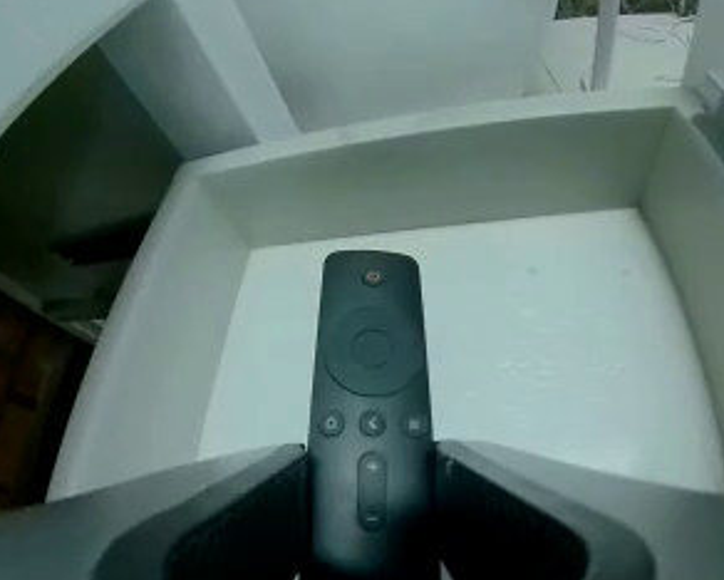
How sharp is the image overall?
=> Slightly soft and blurry
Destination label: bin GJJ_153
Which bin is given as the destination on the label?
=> The destination is bin GJJ_153.
The point at <452, 26> vs the point at <331, 204>: is the first one nearer the camera? Return JSON.
=> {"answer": false}
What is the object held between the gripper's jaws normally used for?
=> Controlling a TV or media box
Which object, the point at <293, 516> or the bare white drawer floor located at <571, 333>, has more distance to the camera? Return JSON.
=> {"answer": "bare white drawer floor located at <571, 333>"}
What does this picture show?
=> A gripper holds a slim black remote control above an open, empty white drawer.
What is the depth value of the remote located at <370, 400> (m)? A rough figure will do. Return JSON.
=> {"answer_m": 0.12}
